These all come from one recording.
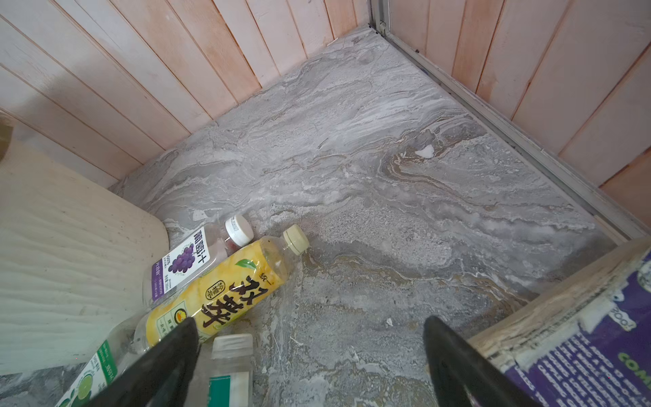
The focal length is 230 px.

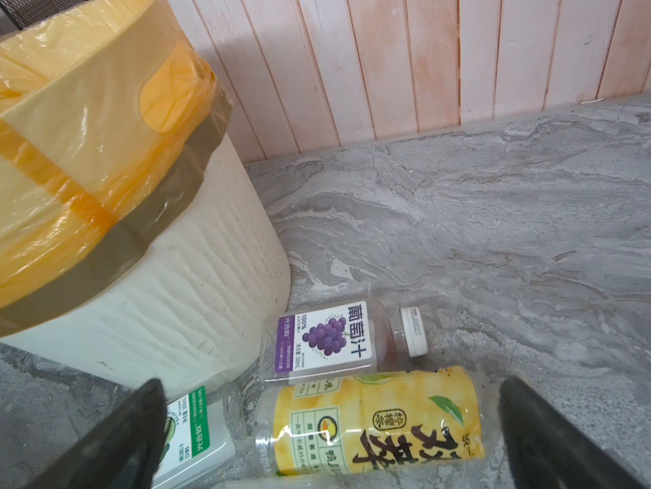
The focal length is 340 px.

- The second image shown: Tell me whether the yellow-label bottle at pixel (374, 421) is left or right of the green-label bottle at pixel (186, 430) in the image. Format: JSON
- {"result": "right"}
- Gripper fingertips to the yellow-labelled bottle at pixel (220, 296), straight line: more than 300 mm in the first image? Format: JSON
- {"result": false}
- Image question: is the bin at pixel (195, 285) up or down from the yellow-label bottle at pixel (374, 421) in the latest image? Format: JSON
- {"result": "up"}
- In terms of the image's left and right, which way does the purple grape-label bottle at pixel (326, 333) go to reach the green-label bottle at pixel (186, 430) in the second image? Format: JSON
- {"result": "left"}
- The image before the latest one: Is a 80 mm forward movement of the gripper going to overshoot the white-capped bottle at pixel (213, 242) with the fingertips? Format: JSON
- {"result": false}
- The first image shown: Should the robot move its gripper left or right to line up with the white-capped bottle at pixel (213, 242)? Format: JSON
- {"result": "left"}
